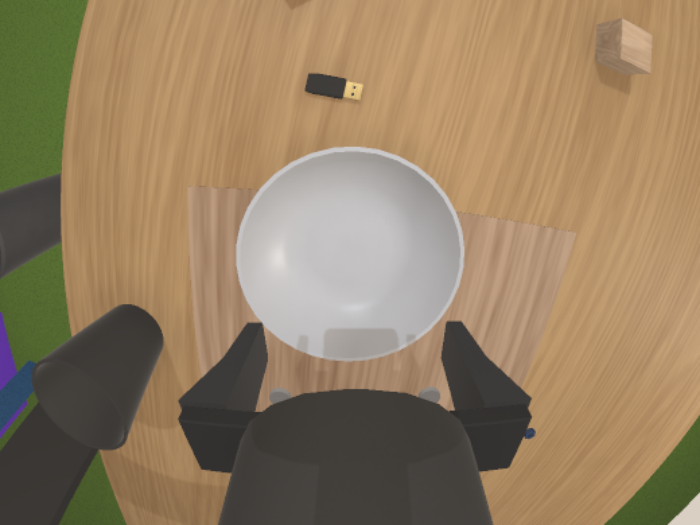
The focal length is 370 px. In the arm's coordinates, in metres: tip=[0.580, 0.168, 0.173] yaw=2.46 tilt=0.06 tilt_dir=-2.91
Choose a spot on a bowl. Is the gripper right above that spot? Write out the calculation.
Bowl: pixel (350, 253)
Spot straight below the gripper: (346, 229)
Error right in the image ≈ 0.004 m
Error up in the image ≈ -0.020 m
Image right, in the arm's axes = (cos(yaw), sin(yaw)) = (cos(2.46), sin(2.46)) = (-0.777, 0.630)
Image up, in the arm's axes = (-sin(yaw), cos(yaw)) = (-0.630, -0.777)
Move = error right · image right + error up · image up = 0.004 · (-0.777, 0.630) + (-0.020) · (-0.630, -0.777) = (0.009, 0.018) m
New position = tip + move = (0.580, 0.168) + (0.009, 0.018) = (0.589, 0.186) m
Distance to move = √(0.009² + 0.018²) = 0.02012 m
Lined up (within 0.02 m)? 0.02012 ≥ 0.02, so no
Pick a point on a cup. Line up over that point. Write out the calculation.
Cup: pixel (112, 365)
Spot straight below the gripper: (346, 229)
Error right in the image ≈ -0.172 m
Error up in the image ≈ -0.070 m
Image right, in the arm's axes = (cos(yaw), sin(yaw)) = (cos(2.46), sin(2.46)) = (-0.777, 0.630)
Image up, in the arm's axes = (-sin(yaw), cos(yaw)) = (-0.630, -0.777)
Move = error right · image right + error up · image up = -0.172 · (-0.777, 0.630) + (-0.070) · (-0.630, -0.777) = (0.178, -0.054) m
New position = tip + move = (0.580, 0.168) + (0.178, -0.054) = (0.758, 0.114) m
Distance to move = √(0.178² + (-0.054)²) = 0.186 m
Lined up before moving (within 0.02 m)? 0.186 ≥ 0.02, so no
